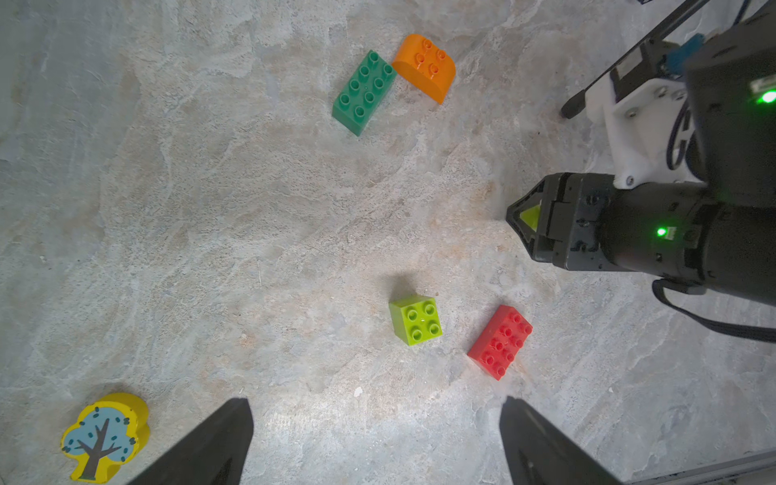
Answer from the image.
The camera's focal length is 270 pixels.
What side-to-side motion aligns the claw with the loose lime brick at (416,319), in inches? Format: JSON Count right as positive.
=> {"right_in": 1.2}
